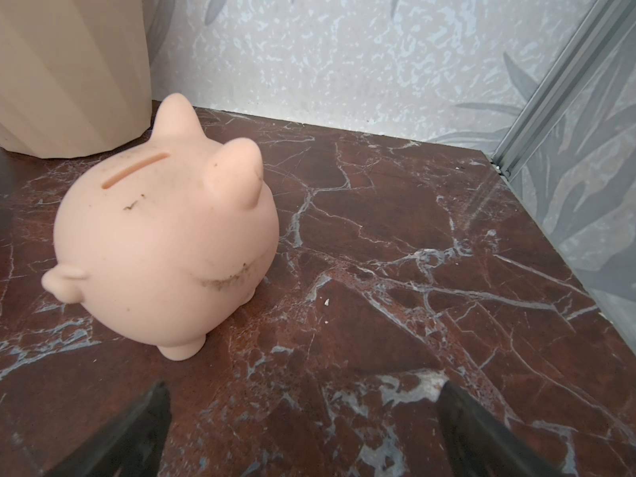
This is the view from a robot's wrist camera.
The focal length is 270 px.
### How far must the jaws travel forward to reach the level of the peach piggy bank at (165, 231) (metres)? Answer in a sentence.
In the gripper's forward direction, the gap from the tips to the peach piggy bank at (165, 231) measures 0.040 meters.

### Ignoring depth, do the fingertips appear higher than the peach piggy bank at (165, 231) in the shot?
No.

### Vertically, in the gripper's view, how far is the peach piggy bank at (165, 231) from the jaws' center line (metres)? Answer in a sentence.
According to the wrist camera, the peach piggy bank at (165, 231) sits relative to the claw's center line at 0.041 meters up.

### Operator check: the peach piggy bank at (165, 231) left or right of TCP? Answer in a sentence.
Compared with the jaws, the peach piggy bank at (165, 231) is off to the left.

